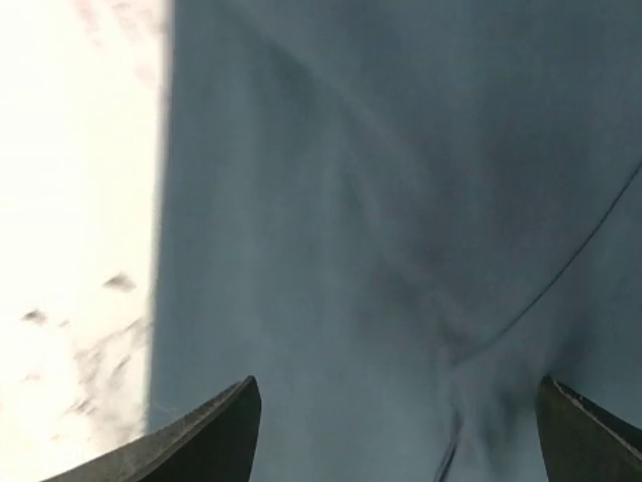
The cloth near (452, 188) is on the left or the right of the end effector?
My answer: right.
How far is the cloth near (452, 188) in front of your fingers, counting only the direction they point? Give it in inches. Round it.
2 in or so.
